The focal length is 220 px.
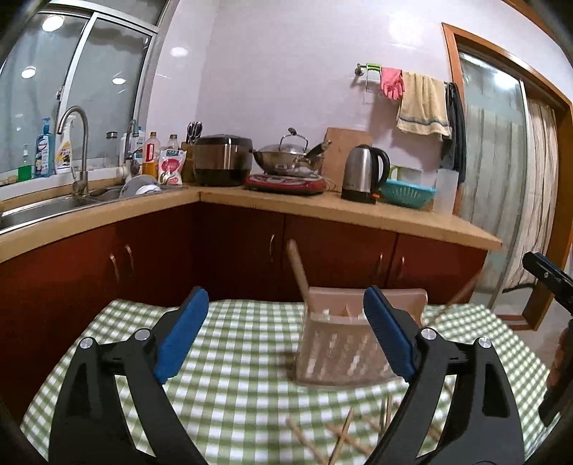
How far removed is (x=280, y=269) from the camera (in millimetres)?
772

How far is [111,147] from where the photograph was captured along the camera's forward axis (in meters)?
0.87

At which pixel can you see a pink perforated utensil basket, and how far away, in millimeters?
[340, 354], 241 millimeters

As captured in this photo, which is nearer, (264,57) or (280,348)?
(280,348)

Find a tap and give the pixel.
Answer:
(85, 149)

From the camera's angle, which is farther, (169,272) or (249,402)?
(169,272)

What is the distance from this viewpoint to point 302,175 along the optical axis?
895 mm

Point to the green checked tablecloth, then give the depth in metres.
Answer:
(233, 376), 0.276 metres

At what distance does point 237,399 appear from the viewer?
23.6cm

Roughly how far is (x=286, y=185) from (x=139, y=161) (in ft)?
2.52

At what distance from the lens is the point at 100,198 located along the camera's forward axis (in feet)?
2.03

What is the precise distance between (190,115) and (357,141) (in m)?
1.14

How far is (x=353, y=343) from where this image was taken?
9.17 inches

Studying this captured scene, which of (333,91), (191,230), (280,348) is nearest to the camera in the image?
(280,348)

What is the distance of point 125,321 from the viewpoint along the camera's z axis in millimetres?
331

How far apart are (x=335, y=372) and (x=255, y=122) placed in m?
1.34

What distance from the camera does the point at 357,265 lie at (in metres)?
0.68

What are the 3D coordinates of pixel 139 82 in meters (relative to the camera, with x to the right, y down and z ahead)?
(-0.922, -0.935, 0.913)

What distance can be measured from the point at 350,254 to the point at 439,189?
0.60 meters

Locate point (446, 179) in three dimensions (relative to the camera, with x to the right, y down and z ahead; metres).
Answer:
(0.722, -0.236, 0.788)
